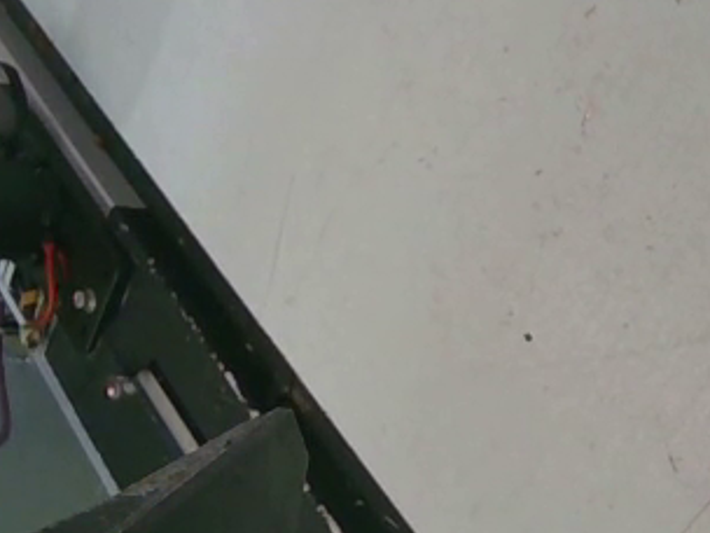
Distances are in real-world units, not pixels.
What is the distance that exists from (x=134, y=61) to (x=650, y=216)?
363 mm

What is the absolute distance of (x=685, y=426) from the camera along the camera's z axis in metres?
0.333

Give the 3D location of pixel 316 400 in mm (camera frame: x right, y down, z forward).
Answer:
(-16, 64, 495)

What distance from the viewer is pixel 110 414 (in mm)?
616

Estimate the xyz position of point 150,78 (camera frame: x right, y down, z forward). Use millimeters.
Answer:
(-108, -103, 602)

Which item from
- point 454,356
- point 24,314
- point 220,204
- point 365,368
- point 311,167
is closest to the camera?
point 454,356

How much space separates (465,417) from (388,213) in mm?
97

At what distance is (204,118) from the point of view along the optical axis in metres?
0.562

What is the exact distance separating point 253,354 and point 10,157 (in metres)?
0.223

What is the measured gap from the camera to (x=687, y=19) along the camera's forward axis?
33.8cm

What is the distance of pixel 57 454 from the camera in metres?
0.664

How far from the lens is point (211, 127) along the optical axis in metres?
0.557

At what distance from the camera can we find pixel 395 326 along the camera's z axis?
17.54 inches

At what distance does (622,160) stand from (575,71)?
0.136 ft

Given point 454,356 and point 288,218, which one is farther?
point 288,218

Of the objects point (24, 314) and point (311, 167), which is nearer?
point (311, 167)

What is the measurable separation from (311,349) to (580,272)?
162mm

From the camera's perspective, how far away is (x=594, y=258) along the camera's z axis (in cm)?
36.5

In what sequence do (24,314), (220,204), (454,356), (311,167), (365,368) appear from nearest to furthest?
(454,356) → (365,368) → (311,167) → (220,204) → (24,314)

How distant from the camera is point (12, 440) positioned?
27.98 inches

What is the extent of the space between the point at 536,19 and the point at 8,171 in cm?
36.6

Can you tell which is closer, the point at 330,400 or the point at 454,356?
the point at 454,356

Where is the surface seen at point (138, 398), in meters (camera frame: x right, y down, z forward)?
(-0.115, 0.074, 0.594)
